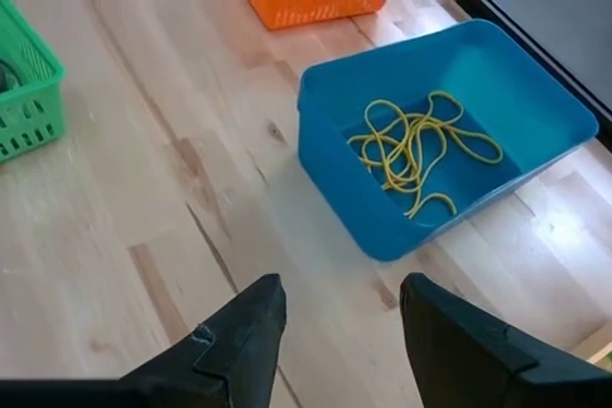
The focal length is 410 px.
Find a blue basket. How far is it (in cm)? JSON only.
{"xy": [467, 61], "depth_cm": 33.6}
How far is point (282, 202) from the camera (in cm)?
28.2
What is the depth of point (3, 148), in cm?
24.6
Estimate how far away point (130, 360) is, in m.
0.217
